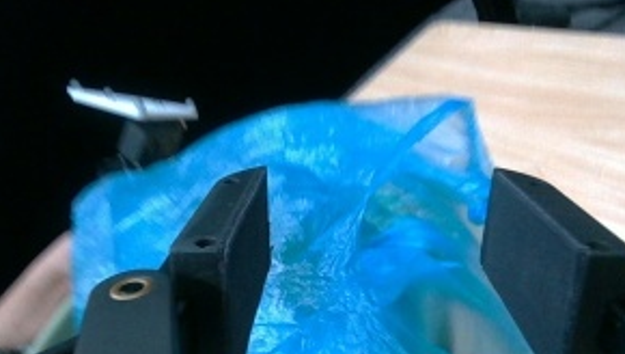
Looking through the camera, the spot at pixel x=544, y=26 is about 156.7 centimeters away.
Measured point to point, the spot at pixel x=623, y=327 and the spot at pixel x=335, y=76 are 144.7 centimeters apart.
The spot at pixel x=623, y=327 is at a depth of 6.7 centimeters.
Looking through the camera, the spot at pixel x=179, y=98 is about 123.1 centimeters away.
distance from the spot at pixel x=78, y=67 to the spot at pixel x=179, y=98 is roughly 24.4 centimeters
